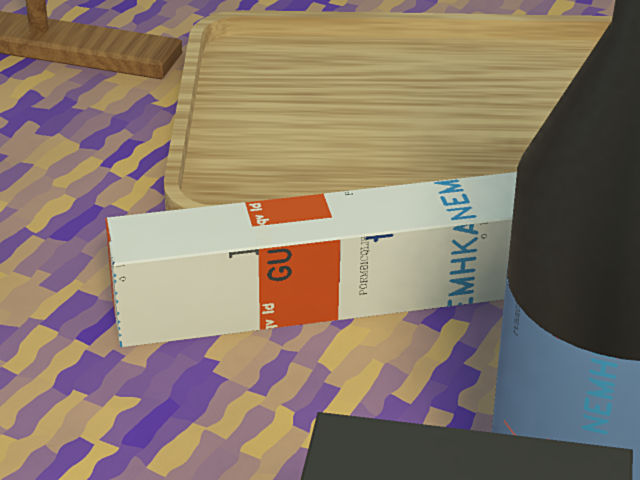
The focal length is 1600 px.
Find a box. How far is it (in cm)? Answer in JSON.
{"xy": [309, 258], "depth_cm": 68.9}
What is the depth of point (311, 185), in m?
0.79
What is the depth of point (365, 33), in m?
0.92
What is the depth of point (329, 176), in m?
0.80
